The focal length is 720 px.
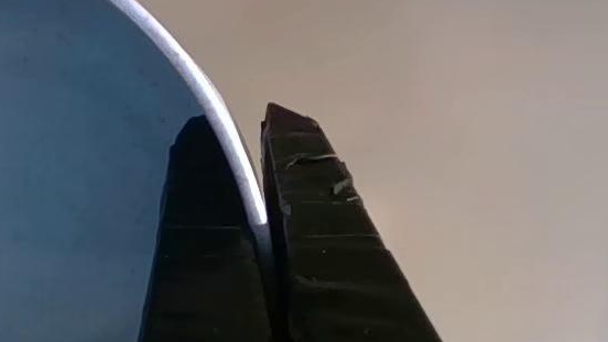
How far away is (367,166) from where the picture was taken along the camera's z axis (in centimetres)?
27.4

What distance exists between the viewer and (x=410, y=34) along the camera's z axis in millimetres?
250

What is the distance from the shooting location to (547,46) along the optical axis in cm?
24.0

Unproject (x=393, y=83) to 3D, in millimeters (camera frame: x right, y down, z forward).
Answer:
(30, -31, 259)

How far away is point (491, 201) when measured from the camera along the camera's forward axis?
26.6cm

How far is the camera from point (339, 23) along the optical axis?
25.5 centimetres

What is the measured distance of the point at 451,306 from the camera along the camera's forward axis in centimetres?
28.7

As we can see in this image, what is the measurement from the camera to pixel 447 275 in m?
0.28

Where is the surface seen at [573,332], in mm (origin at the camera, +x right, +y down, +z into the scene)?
(95, 59, 275)

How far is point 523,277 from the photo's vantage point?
10.77 inches

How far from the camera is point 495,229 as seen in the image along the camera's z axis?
0.885 ft

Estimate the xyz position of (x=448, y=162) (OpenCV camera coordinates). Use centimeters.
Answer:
(5.0, -0.3, 26.4)
